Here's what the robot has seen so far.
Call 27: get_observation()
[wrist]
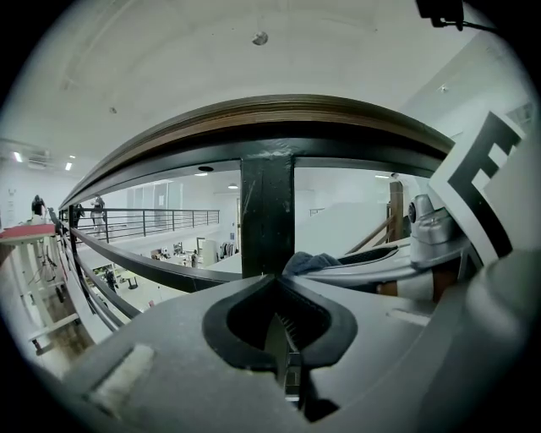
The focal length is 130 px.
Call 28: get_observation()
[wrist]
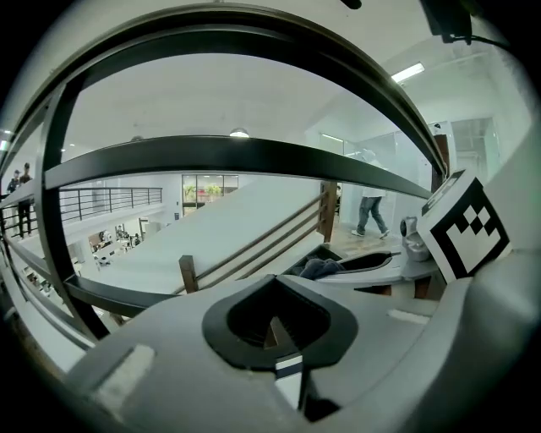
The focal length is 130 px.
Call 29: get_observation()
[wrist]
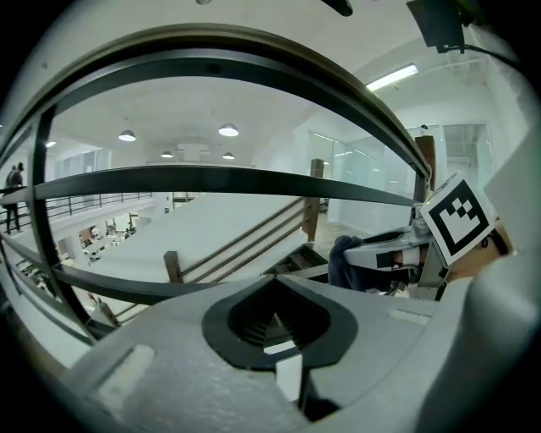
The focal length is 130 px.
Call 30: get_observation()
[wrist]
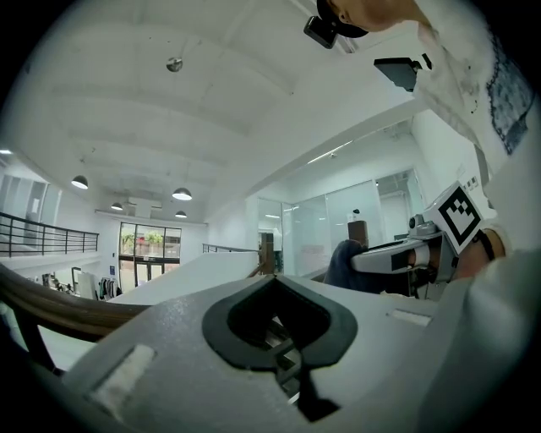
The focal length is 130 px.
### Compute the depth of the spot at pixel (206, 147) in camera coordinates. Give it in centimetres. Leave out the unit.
299.5

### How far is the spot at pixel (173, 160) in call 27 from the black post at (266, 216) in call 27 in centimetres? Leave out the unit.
14.3

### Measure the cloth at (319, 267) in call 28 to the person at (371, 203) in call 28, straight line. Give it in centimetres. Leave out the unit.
315.5

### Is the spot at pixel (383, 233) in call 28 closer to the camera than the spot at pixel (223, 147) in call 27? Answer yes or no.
no

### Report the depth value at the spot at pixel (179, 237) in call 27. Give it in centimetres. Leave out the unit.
432.6

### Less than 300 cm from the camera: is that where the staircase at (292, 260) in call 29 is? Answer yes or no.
yes

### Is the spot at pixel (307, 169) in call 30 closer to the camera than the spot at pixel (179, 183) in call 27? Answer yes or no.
yes

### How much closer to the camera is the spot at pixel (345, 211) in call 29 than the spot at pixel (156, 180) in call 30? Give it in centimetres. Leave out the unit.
59.8

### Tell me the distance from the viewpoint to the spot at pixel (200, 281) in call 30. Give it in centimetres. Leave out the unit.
133.9

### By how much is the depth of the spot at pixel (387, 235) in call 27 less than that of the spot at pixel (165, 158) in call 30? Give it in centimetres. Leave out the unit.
156.0

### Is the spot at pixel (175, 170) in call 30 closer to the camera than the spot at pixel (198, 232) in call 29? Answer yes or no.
no

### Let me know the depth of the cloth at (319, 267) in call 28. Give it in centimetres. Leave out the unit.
14.8

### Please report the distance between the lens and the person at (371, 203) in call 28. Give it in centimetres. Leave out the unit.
245.8

